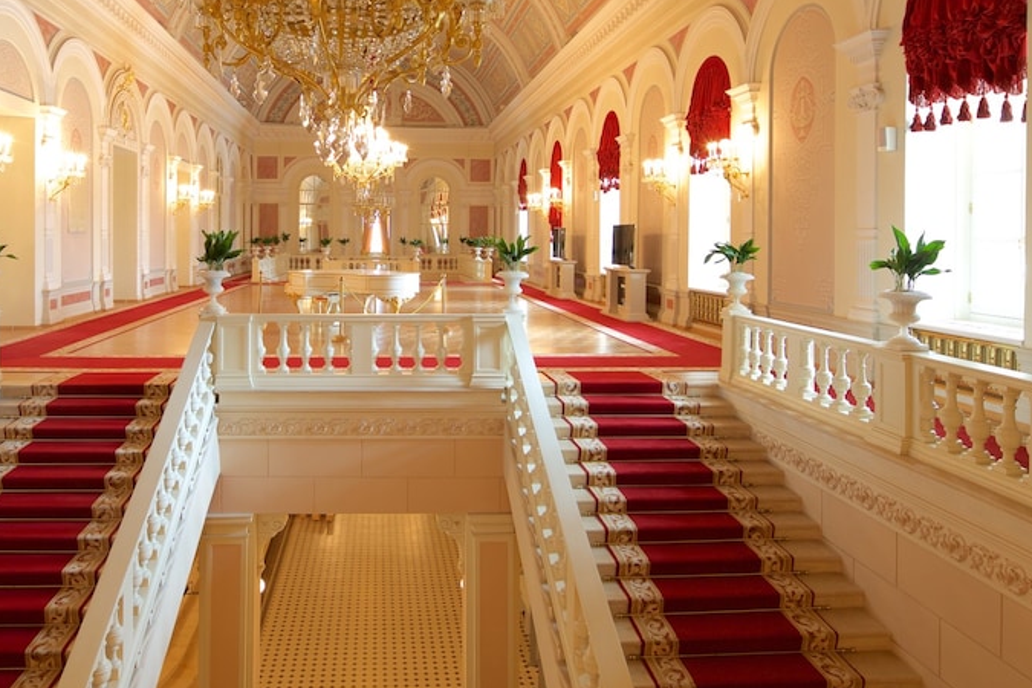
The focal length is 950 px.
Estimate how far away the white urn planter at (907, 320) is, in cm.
544.5
